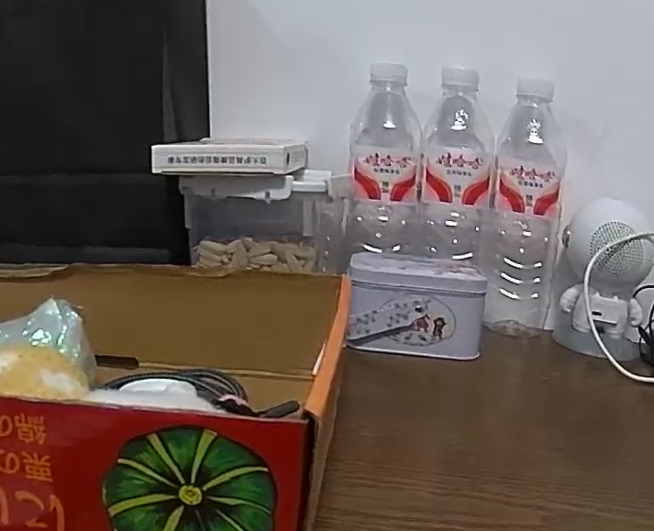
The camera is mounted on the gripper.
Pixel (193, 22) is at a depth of 0.584 m.
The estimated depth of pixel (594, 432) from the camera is 0.396 m.
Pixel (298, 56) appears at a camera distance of 0.626 m.
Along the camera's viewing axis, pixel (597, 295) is 0.574 m out.
